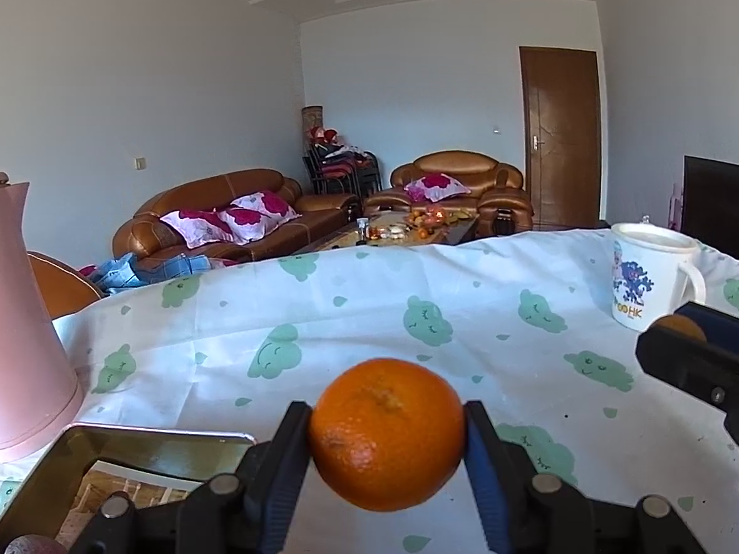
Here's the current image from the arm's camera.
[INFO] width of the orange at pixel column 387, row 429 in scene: 4 cm
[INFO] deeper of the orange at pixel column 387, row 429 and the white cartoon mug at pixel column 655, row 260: The white cartoon mug
